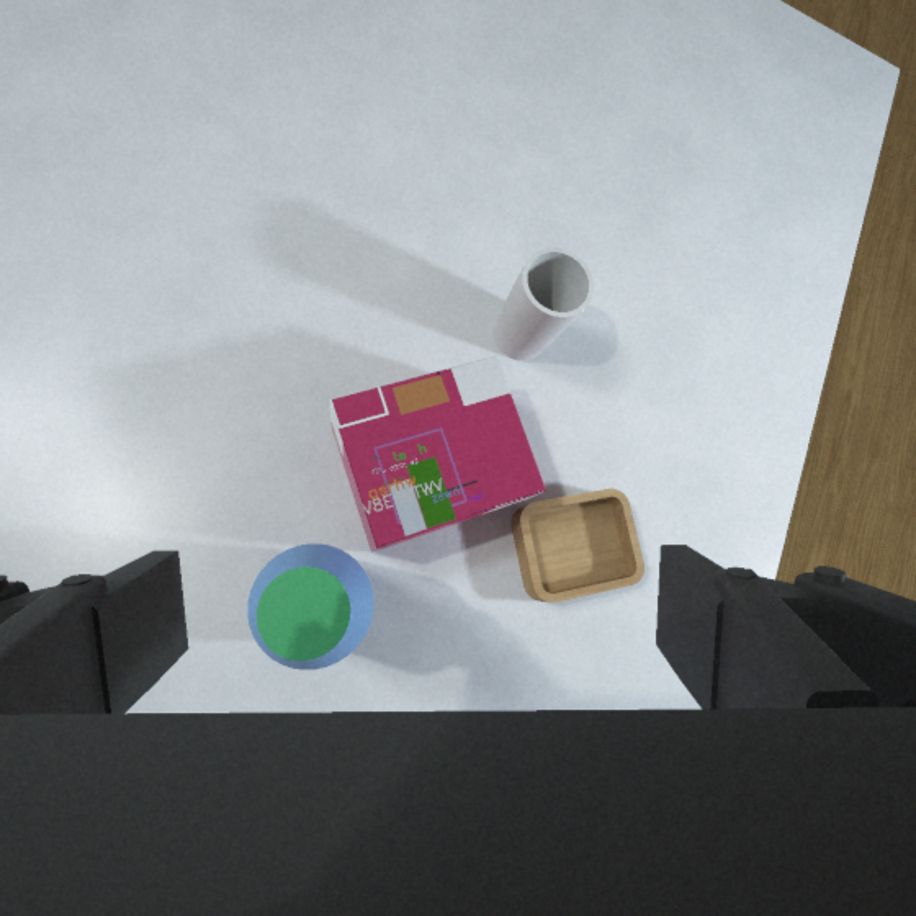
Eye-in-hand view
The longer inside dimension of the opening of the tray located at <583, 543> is 6.5 cm.
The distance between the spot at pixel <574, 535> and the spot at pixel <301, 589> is 22.7 cm.
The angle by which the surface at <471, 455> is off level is 0 deg.
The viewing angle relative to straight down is 16 deg.
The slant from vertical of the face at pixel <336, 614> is 90 deg.
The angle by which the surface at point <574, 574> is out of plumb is 90 deg.
